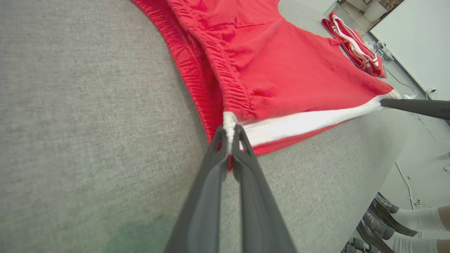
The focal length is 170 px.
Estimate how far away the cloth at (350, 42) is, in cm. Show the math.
True span ~ 18.3 cm
Endpoints: (329, 19), (382, 77)
Span in pixels = sqrt((382 - 329)**2 + (77 - 19)**2) = 79 px
Depth = focal length * true span / span in pixels = 170 * 18.3 / 79 = 39.4 cm
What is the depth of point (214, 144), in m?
0.087
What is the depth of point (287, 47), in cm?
24.1
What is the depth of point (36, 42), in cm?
10.0
